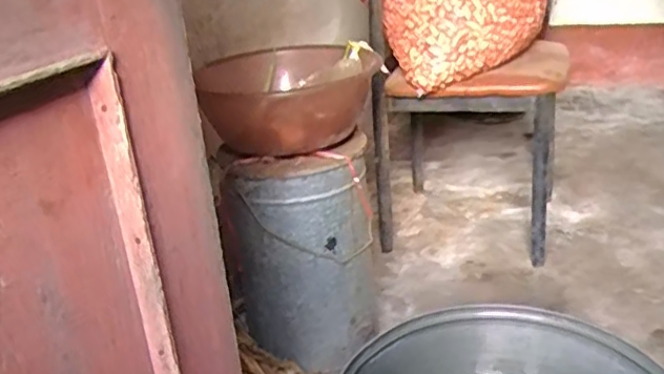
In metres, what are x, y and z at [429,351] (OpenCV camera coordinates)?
(0.103, 0.174, 0.697)

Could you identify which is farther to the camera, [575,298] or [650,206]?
[650,206]

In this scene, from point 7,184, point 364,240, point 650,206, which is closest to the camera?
point 7,184

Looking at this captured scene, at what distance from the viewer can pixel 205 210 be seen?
596mm

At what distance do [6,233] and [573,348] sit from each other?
0.540m

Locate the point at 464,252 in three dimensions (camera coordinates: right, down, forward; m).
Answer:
(0.315, 0.156, 1.559)

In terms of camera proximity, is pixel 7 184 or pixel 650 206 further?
pixel 650 206

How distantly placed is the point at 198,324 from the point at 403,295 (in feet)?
2.854

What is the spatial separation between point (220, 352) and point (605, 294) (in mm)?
991

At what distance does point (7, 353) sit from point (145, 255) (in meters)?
0.128

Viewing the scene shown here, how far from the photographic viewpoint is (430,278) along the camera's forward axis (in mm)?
1469

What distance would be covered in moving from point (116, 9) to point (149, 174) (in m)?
0.130

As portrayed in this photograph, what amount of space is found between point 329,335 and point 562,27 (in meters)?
1.815

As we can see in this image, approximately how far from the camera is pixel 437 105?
1.372 meters

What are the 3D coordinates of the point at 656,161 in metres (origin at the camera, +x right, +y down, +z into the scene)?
(0.944, -0.075, 1.915)

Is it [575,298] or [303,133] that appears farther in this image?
[575,298]

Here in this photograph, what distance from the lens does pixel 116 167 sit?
0.497 meters

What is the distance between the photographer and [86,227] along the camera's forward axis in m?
0.490

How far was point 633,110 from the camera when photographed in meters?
2.320

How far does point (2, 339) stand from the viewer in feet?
1.400

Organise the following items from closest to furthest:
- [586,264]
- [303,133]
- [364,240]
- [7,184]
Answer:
[7,184] < [303,133] < [364,240] < [586,264]

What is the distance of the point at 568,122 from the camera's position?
2292 millimetres

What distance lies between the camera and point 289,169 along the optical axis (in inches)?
41.78
